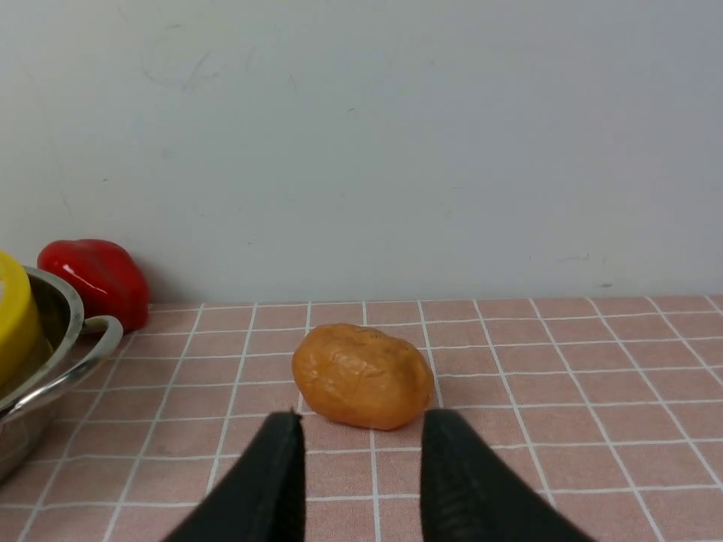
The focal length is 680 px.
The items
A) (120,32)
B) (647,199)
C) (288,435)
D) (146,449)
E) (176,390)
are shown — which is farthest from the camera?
(647,199)

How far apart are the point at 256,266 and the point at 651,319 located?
33.2 centimetres

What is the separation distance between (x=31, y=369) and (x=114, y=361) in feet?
0.380

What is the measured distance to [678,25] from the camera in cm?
51.7

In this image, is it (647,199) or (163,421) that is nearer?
(163,421)

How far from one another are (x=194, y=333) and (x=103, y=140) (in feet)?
0.579

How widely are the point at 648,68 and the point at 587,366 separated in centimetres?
23.1

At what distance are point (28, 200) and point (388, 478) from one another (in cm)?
40.2

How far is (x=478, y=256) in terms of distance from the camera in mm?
597

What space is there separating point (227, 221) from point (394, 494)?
0.298 m

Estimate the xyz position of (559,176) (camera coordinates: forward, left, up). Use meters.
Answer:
(0.566, -0.161, 0.077)

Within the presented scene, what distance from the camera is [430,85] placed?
0.539 m

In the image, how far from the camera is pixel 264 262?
0.604 metres

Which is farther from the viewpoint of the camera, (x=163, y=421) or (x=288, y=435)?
(x=163, y=421)

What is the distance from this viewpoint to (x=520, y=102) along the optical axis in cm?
54.2

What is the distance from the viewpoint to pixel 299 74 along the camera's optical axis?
1.766ft

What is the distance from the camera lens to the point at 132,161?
56.9 cm

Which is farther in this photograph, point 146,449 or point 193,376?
point 193,376

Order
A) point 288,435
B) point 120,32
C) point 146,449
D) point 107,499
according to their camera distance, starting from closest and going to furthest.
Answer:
1. point 288,435
2. point 107,499
3. point 146,449
4. point 120,32

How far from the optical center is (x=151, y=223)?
591 millimetres

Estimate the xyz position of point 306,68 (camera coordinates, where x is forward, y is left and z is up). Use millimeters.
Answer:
(536, 43, 158)

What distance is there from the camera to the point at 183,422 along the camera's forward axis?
45.0 centimetres

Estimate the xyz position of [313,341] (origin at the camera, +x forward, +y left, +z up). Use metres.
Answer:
(0.439, 0.031, -0.046)
